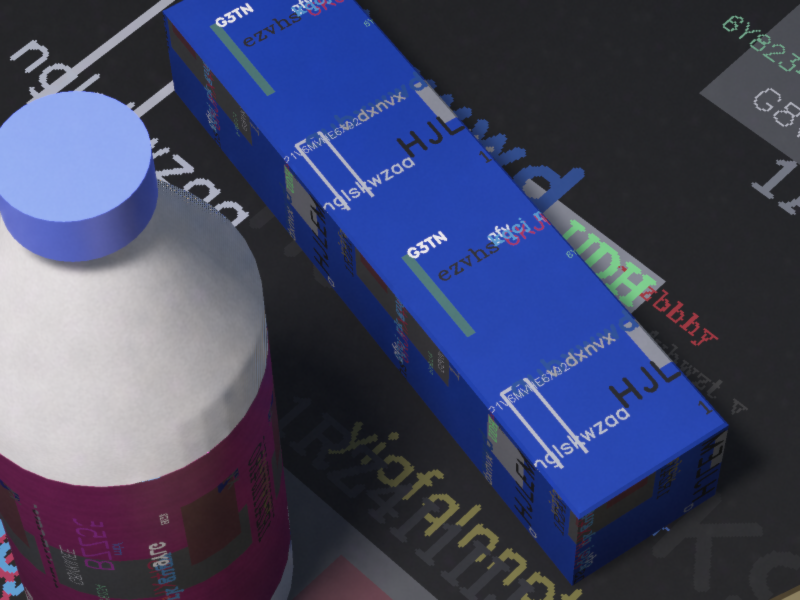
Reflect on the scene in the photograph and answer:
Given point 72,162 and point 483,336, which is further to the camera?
point 483,336

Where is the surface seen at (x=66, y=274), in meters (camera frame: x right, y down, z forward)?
(-0.063, -0.005, 0.455)

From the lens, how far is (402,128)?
24.20 inches

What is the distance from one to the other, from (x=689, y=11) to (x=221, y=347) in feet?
0.828

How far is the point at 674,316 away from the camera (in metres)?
0.625

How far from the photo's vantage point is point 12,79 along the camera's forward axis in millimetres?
671

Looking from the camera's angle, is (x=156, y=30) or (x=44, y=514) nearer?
(x=44, y=514)

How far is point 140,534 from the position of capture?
50.4 cm

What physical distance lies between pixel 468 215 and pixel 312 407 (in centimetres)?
6.3

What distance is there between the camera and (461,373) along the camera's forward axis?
57.5cm

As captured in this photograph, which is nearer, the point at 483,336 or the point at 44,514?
the point at 44,514

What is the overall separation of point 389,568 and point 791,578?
0.319 feet

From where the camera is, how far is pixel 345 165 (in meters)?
0.609

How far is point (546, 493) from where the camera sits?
0.564 meters

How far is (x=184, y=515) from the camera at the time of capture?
1.651ft

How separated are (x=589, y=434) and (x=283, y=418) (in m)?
0.087

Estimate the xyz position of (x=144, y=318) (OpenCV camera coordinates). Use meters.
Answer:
(-0.049, 0.004, 0.462)

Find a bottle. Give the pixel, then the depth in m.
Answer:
[130,374], 0.466 m
